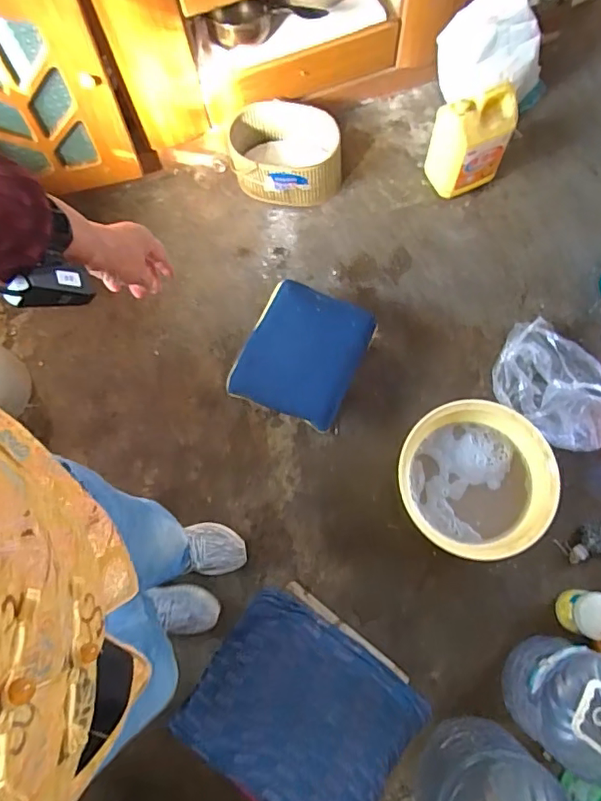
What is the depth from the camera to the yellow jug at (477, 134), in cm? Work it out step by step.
Opposite edges: (510, 84), (440, 197)
Real size across the view ≈ 34.1 cm
Size in pixels = √((510 - 440)² + (197 - 84)²) = 133 px
Focal length ≈ 520 px
Depth = focal length × real size / size in pixels = 520 × 34.1 / 133 = 133.3 cm
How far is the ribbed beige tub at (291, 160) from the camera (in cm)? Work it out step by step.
Opposite edges: (228, 153), (341, 153)
Real size across the view ≈ 30.6 cm
Size in pixels = 341 - 228 = 113 px
Depth = focal length × real size / size in pixels = 520 × 30.6 / 113 = 140.8 cm
